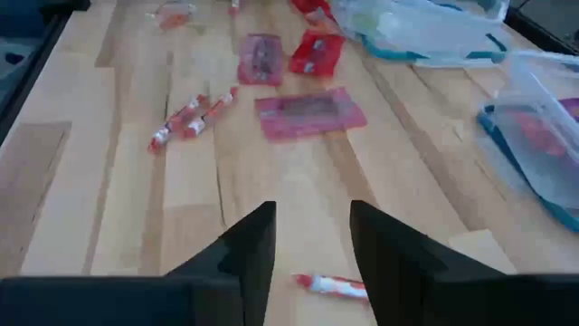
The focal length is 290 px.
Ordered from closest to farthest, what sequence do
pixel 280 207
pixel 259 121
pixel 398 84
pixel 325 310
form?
pixel 325 310, pixel 280 207, pixel 259 121, pixel 398 84

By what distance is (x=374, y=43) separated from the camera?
418mm

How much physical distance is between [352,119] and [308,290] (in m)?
0.189

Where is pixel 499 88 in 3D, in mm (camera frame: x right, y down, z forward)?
(283, -102, 390)

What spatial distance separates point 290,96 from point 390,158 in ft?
0.429

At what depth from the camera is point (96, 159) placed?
0.256 meters

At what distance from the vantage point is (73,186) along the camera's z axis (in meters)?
0.237

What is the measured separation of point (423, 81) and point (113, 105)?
37.0cm

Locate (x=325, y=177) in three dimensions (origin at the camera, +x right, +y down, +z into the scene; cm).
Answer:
(3.3, 1.2, 26.8)

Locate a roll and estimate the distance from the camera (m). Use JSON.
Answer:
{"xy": [334, 287], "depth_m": 0.200}

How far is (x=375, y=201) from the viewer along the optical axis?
256 millimetres

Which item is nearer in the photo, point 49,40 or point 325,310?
point 325,310

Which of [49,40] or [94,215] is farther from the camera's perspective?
[49,40]

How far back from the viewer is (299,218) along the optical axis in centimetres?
23.9

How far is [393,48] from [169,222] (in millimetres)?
364

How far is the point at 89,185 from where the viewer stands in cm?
23.9

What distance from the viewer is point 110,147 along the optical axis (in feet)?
0.875

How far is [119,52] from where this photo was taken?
363 mm
